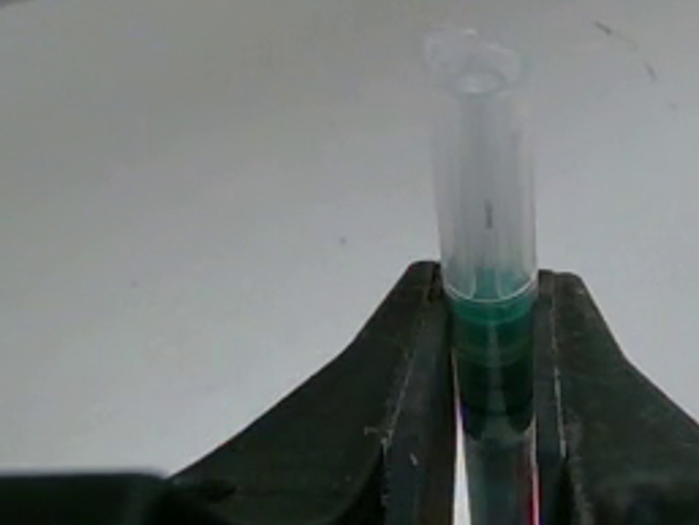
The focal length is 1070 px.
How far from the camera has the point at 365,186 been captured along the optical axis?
16.62 inches

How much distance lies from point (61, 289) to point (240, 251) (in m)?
0.061

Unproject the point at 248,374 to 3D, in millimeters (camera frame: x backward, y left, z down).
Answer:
(-372, 32, 37)

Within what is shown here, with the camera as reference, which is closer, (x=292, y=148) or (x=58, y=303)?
(x=58, y=303)

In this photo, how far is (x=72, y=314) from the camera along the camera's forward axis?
0.378 metres

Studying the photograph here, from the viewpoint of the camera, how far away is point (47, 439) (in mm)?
353

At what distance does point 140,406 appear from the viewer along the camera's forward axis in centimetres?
36.2

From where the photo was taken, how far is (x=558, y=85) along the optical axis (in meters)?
0.467

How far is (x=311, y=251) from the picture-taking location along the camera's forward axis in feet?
1.321

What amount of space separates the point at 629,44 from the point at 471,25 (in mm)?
78

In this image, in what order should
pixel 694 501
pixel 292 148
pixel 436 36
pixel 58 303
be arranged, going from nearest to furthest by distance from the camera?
1. pixel 694 501
2. pixel 58 303
3. pixel 292 148
4. pixel 436 36

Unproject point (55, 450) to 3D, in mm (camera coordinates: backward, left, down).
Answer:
(-351, 87, 56)

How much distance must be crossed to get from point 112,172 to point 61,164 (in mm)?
18

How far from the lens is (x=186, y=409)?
14.30 inches

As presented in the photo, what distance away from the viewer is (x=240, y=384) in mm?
370

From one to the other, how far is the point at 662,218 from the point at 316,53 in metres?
0.163

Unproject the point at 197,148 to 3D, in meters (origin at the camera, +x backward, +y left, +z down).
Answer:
(-0.423, 0.057, -0.044)

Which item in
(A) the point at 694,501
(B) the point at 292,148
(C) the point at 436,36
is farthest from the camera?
(C) the point at 436,36

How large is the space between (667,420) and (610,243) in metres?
0.342

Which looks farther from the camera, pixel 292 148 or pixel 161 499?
pixel 292 148

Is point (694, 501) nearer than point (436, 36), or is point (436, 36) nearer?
point (694, 501)

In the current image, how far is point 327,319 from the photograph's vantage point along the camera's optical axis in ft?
1.271

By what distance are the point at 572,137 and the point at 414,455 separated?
38.3cm
